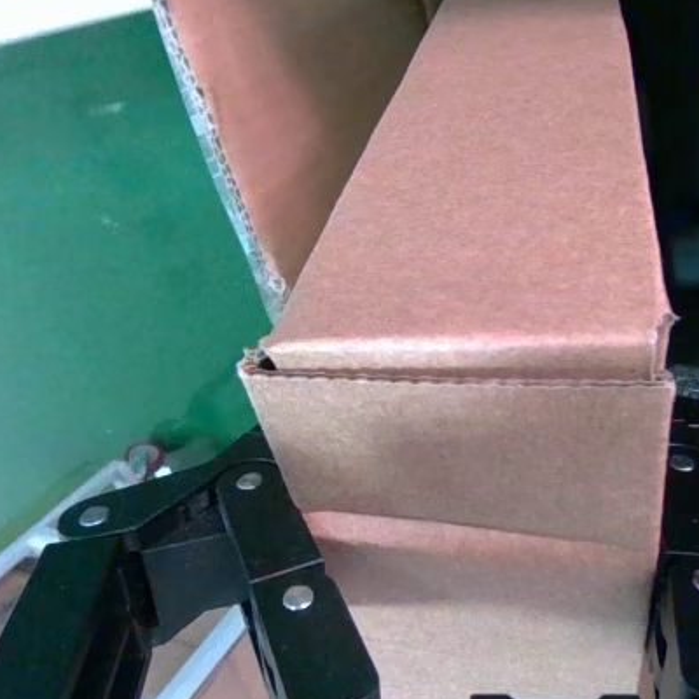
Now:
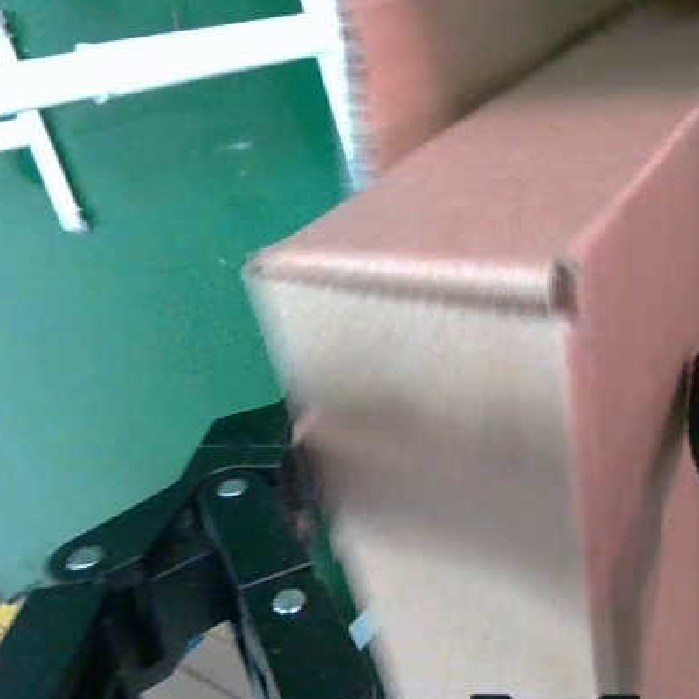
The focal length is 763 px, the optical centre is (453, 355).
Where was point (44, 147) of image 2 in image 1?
out of view
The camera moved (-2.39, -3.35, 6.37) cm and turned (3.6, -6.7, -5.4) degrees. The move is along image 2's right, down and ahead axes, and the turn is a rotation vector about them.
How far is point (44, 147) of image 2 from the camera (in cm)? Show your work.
Same point in image 1: out of view, so can't triangulate
Estimated depth ~ 147.7 cm
